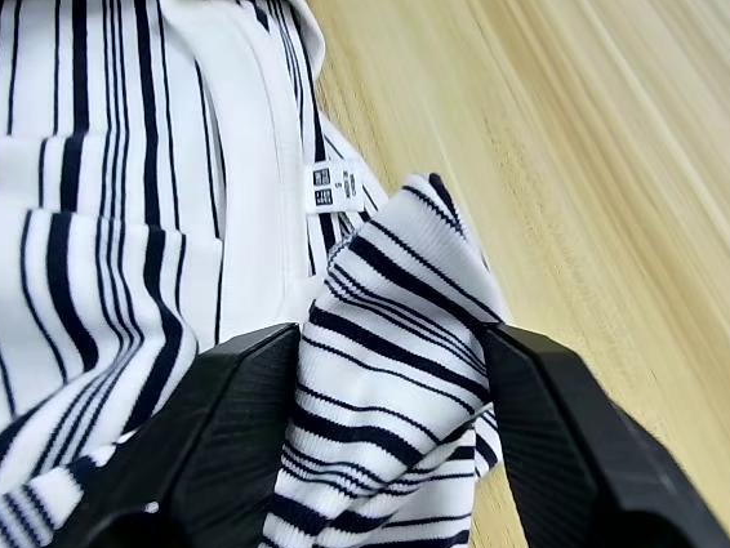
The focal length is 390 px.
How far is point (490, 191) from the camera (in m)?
0.177
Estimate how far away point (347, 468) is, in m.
0.085
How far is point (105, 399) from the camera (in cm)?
8.5
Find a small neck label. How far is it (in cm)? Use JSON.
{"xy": [334, 182], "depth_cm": 13.6}
